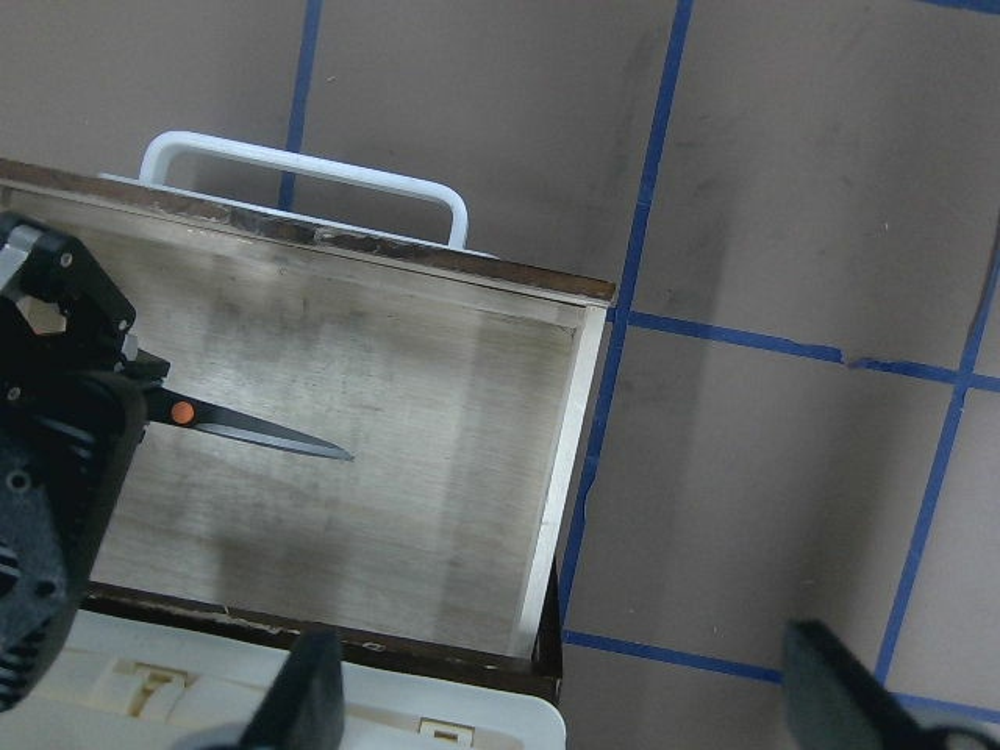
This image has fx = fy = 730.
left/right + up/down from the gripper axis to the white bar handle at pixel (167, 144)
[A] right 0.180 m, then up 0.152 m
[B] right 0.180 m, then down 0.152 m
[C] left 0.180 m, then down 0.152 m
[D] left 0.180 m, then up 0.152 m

[D] left 0.180 m, then up 0.152 m

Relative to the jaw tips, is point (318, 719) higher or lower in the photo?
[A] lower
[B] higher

[A] lower

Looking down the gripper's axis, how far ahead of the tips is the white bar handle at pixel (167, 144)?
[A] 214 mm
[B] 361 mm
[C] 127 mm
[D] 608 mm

[A] 214 mm

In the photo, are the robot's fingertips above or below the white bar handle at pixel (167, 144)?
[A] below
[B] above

[A] below

